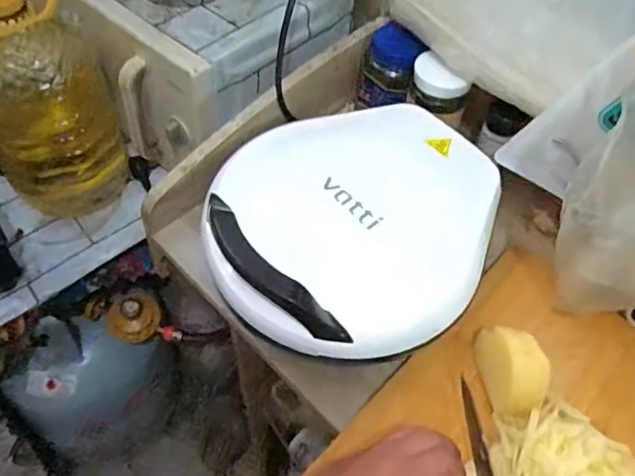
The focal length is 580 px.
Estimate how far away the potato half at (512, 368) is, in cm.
51.5
